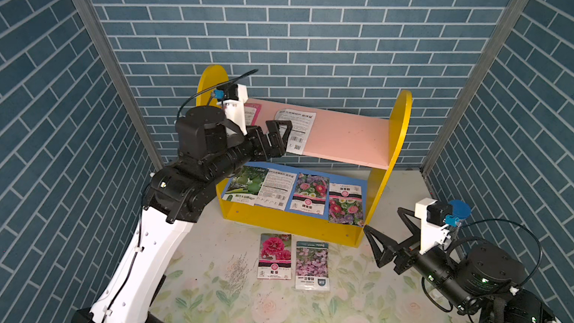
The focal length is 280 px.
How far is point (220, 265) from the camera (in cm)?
94.2
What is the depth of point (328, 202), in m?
0.933
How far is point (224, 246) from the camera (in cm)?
99.8
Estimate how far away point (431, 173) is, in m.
1.250
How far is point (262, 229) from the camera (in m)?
1.038
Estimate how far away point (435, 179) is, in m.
1.215
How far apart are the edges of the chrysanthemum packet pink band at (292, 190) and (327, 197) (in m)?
0.123
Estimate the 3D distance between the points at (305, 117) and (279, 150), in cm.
33.0
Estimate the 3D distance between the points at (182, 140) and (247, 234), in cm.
66.1
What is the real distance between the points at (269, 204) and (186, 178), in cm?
53.2
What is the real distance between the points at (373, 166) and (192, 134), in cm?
47.3
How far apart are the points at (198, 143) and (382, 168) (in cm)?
47.5
